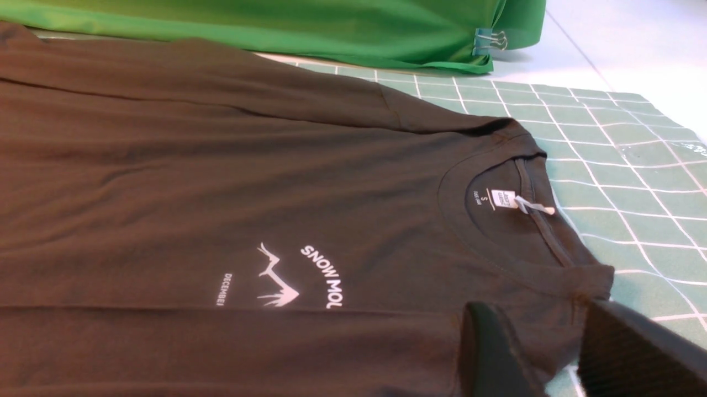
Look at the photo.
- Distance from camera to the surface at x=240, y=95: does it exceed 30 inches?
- no
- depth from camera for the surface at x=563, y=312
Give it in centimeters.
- Its depth is about 32.4 centimeters.
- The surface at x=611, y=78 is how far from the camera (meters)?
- That's 0.697 meters.
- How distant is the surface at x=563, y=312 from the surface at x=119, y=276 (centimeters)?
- Around 28.0 centimeters.
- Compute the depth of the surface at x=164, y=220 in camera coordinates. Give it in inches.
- I'd estimate 13.9 inches.
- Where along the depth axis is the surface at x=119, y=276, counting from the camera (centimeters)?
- About 30.9 centimeters from the camera.
